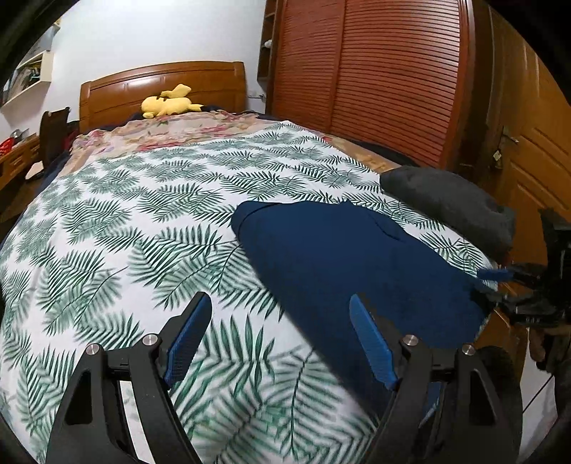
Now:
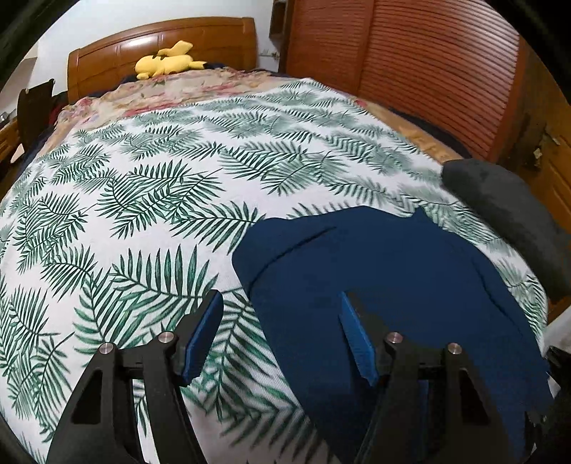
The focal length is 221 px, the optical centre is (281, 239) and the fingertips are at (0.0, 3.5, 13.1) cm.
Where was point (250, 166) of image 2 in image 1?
[240, 186]
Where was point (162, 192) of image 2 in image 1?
[185, 200]
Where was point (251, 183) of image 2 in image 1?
[241, 195]
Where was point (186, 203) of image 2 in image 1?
[201, 205]
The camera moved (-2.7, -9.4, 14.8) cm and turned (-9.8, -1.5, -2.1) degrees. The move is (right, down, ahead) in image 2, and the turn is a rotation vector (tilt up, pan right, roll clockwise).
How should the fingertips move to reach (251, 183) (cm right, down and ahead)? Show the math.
Match in image 1: (241, 195)
Lens distortion: small
Corrected for the turn = (241, 195) rotated by (9.8, 1.5, 2.1) degrees = (247, 153)
Shift in y = 153 - 183 = -30 px
Pixels from centre = 153 - 239 = -86 px
Depth = (focal length * move down - pixels from centre * move ahead) / shift = (221 * (-9.4) - (-86) * 14.8) / (-30) = (-2077.4 - (-1272.8)) / (-30) = -804.6 / (-30) = 26.8 cm
Right of the camera ≈ -3.7 cm
Down from the camera ≈ -7.0 cm
Offset = (right, down, depth) - fingertips = (-3.7, -7.0, 26.8) - (0.0, 3.5, 13.1) = (-3.7, -10.5, 13.7) cm
Between the fingers? no
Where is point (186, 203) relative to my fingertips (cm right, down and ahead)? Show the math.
Match in image 1: (201, 205)
Lens distortion: small
Corrected for the turn = (201, 205) rotated by (9.8, 1.5, 2.1) degrees = (206, 162)
Shift in y = 162 - 203 = -41 px
Pixels from centre = 162 - 239 = -77 px
Depth = (focal length * move down - pixels from centre * move ahead) / shift = (221 * (-9.4) - (-77) * 14.8) / (-41) = (-2077.4 - (-1139.6)) / (-41) = -937.8 / (-41) = 22.9 cm
Right of the camera ≈ -10.6 cm
Down from the camera ≈ -4.0 cm
Offset = (right, down, depth) - fingertips = (-10.6, -4.0, 22.9) - (0.0, 3.5, 13.1) = (-10.6, -7.5, 9.8) cm
Between the fingers? no
